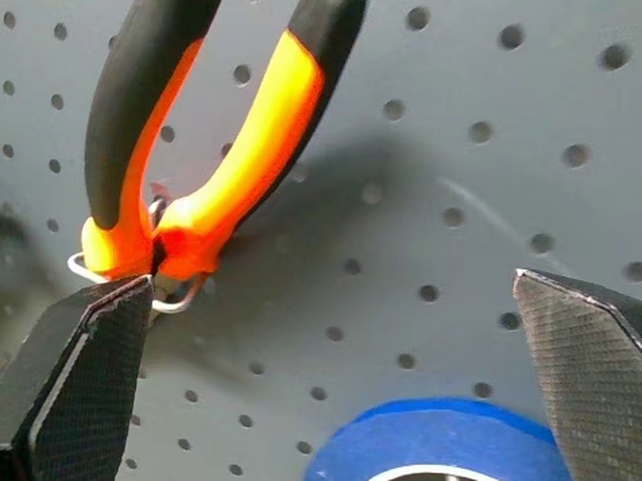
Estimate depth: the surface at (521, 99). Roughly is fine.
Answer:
That's 14 centimetres.
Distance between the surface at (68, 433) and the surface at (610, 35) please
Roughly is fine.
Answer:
About 14 centimetres apart.
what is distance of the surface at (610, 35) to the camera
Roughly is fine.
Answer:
Roughly 13 centimetres from the viewpoint.
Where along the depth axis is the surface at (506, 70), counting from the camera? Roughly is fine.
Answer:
14 centimetres.
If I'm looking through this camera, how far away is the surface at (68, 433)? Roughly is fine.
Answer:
It's about 6 centimetres away.
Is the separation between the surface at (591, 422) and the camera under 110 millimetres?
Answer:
yes
